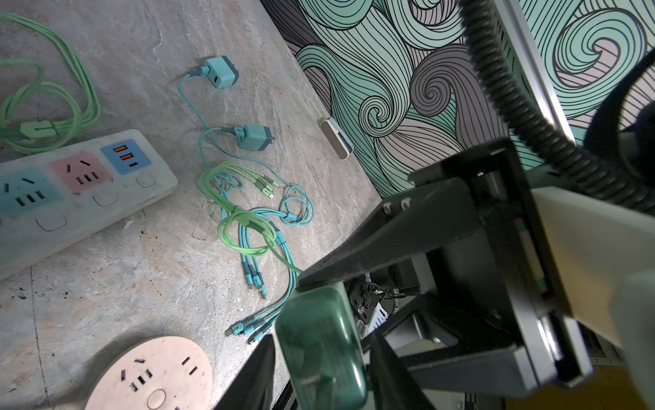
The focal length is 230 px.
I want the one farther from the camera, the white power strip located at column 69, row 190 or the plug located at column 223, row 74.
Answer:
plug
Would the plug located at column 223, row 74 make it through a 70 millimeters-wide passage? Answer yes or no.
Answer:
Yes.
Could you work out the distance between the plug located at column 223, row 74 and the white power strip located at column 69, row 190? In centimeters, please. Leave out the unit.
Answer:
28.4
